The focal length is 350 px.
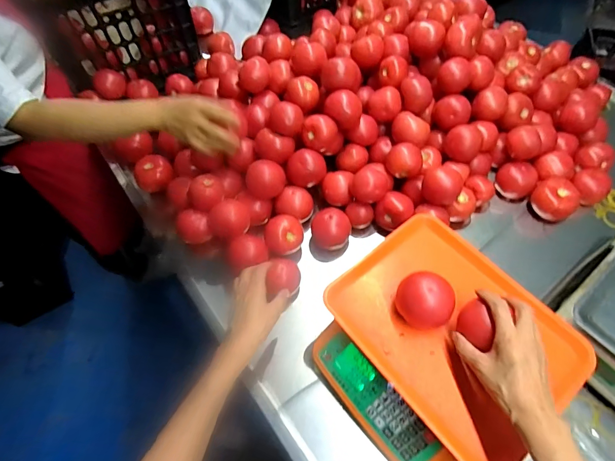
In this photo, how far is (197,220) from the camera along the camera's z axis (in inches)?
25.43

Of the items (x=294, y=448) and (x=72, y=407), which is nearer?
(x=294, y=448)

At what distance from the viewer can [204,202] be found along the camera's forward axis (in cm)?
64.3

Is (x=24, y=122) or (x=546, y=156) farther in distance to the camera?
(x=546, y=156)

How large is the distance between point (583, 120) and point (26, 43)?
1.098 meters

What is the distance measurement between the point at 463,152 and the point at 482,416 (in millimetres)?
464

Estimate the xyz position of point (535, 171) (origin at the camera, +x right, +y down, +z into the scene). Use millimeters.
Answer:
(447, -116, 689)

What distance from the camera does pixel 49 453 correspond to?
1.165 m

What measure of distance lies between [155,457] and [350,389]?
267 millimetres

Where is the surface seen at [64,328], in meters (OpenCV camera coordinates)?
(-0.966, 0.388, 1.391)

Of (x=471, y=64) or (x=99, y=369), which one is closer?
(x=471, y=64)

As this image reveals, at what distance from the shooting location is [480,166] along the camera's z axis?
2.373ft

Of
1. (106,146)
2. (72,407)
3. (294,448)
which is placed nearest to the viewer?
(294,448)

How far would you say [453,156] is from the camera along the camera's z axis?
0.695 meters

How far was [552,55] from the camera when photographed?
33.45 inches

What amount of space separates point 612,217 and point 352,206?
1.720ft

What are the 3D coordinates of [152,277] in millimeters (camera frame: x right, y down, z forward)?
(-644, 197, 1454)

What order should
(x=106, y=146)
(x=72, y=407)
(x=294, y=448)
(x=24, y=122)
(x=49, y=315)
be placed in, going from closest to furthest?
1. (x=294, y=448)
2. (x=24, y=122)
3. (x=106, y=146)
4. (x=72, y=407)
5. (x=49, y=315)

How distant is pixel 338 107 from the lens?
2.134 ft

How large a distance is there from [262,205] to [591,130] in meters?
0.708

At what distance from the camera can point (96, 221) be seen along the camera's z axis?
1004 mm

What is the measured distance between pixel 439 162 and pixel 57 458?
4.913 ft

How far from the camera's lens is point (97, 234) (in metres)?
1.031
